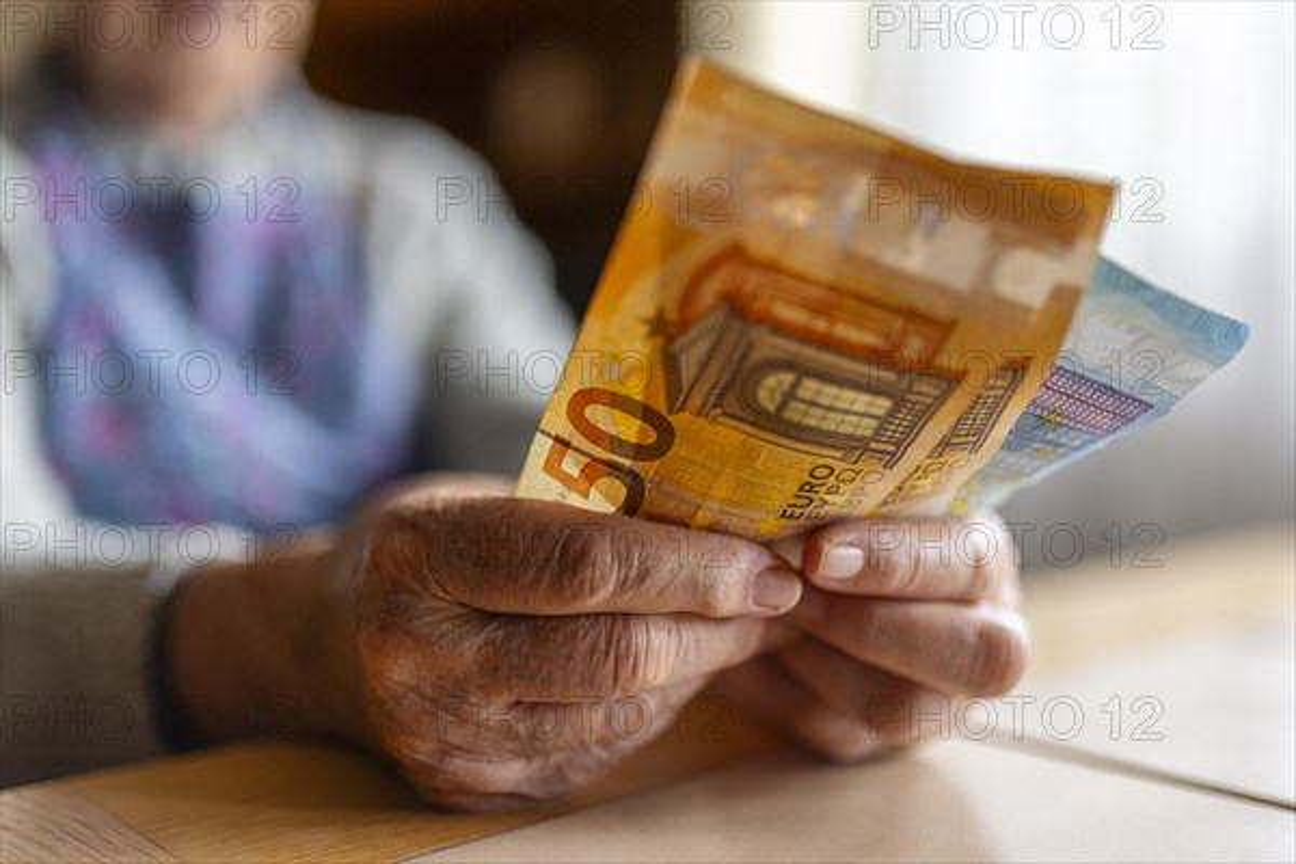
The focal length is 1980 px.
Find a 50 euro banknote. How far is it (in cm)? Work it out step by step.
Position in the image: (808, 320)
Opposite edges: (532, 446), (1107, 204)
Apparent span = √((1107 − 532)² + (446 − 204)²) = 624 px
Actual span ≈ 10.2 cm
Distance = focal length × actual span ÷ apparent span = 1980 × 10.2 ÷ 624 = 32.4 cm
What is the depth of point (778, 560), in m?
0.361
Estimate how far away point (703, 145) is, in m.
0.305
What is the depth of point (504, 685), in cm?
35.0
